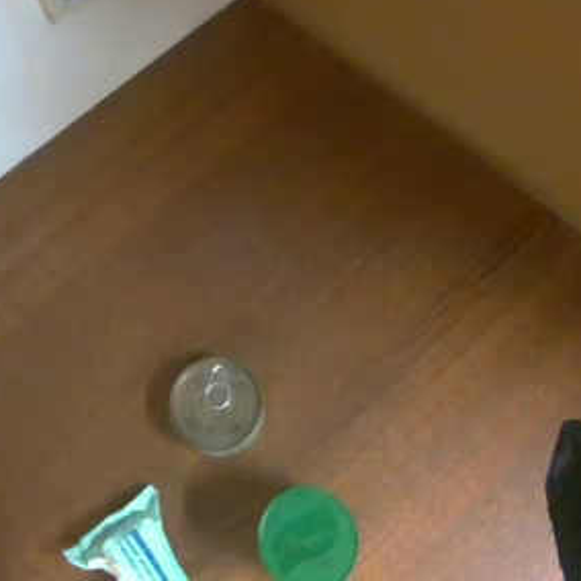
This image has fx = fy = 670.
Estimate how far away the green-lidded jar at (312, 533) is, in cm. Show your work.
Real size ≈ 6.4 cm
Edge pixels: (258, 533), (356, 533)
Size in pixels = 356 − 258 = 98 px
Distance = focal length × real size / size in pixels = 670 × 6.4 / 98 = 43.8 cm
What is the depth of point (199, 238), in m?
0.638
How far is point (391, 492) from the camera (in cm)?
51.3
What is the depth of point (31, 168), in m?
0.702
